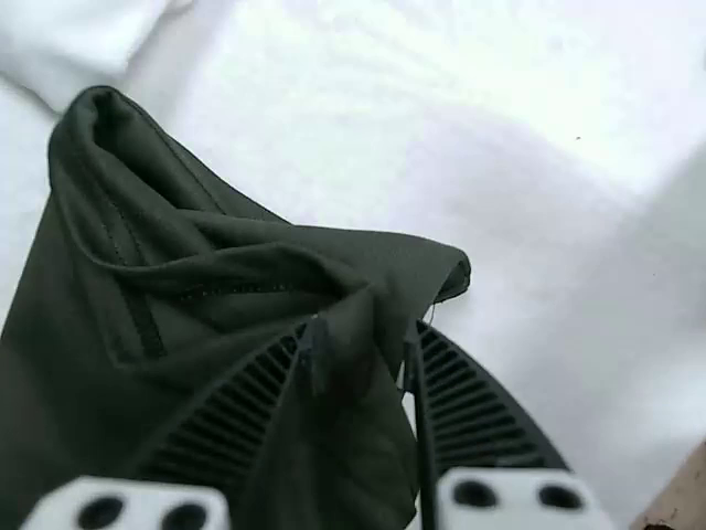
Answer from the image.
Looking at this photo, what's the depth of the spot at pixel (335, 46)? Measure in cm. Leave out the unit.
16.0
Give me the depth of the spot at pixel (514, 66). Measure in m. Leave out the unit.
0.159
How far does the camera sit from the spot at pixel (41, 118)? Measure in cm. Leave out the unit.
17.1
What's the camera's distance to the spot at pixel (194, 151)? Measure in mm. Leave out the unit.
170
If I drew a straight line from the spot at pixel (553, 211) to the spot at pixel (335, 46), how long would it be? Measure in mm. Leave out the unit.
89
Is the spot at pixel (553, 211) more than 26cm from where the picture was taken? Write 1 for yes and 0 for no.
0
